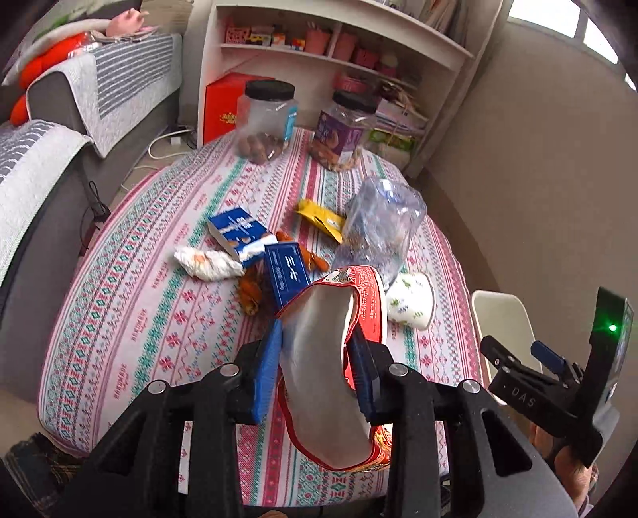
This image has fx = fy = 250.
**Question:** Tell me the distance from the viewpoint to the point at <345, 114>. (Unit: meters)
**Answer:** 0.397 meters.

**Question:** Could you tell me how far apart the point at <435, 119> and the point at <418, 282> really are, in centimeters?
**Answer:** Straight line: 95.0 centimeters.

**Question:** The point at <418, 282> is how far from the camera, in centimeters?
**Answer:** About 29.6 centimeters.

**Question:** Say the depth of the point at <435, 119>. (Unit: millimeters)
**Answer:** The camera is 848 millimeters from the point at <435, 119>.

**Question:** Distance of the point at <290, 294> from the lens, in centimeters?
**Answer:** About 23.5 centimeters.

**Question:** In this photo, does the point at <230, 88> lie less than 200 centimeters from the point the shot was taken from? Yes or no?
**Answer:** yes

